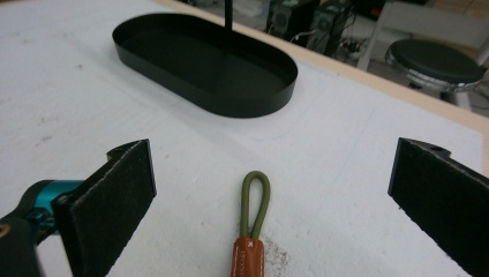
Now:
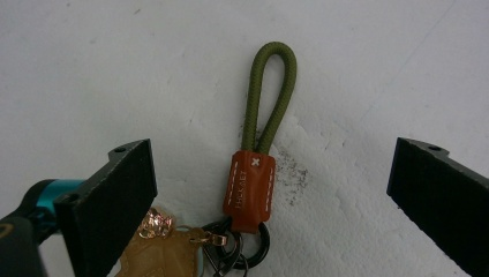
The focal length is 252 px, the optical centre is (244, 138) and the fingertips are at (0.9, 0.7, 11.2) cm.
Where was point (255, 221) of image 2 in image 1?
out of view
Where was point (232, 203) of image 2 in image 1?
[236, 275]
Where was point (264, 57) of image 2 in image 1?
[249, 179]
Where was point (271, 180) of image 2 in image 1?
[262, 258]
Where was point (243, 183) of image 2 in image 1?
[243, 259]
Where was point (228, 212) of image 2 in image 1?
out of view
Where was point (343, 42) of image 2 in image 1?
[296, 169]
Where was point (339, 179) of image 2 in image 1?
[309, 257]
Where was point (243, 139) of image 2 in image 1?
[240, 231]
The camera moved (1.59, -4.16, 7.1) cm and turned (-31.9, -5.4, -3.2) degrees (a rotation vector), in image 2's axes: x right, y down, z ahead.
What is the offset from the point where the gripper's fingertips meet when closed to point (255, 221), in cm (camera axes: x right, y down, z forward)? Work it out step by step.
Match in image 1: out of view, so can't triangulate
Depth by eye ≈ 11.9 cm
Right of the camera = (x − centre x) × depth / focal length = (255 − 244) × 11.9 / 252 = 0.5 cm
Down from the camera = (y − centre y) × depth / focal length = (221 − 138) × 11.9 / 252 = 3.9 cm
From the fingertips = (right, down, depth) − fingertips = (0.5, 3.9, 11.9) − (0.9, 0.7, 11.2) = (-0.4, 3.2, 0.7) cm
If I closed now, would that point be between the fingertips? no
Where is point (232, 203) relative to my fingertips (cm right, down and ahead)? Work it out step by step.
Match in image 1: (236, 275)
Lens distortion: small
With the camera's turn undone = (236, 275) rotated by (31.9, 5.4, 3.2) degrees = (257, 123)
Disparity in y = 123 − 203 = -80 px
Pixels from centre = 123 − 138 = -15 px
Depth = (focal length × move down − pixels from centre × move ahead) / disparity = (252 × (-4.16) − (-15) × 7.1) / (-80) = (-1048.32 − (-106.5)) / (-80) = -941.82 / (-80) = 11.8 cm
Right of the camera = (x − centre x) × depth / focal length = (232 − 244) × 11.8 / 252 = -0.6 cm
Down from the camera = (y − centre y) × depth / focal length = (203 − 138) × 11.8 / 252 = 3.0 cm
From the fingertips = (right, down, depth) − fingertips = (-0.6, 3.0, 11.8) − (0.9, 0.7, 11.2) = (-1.5, 2.3, 0.6) cm
If I closed now, would that point be between the fingertips? no
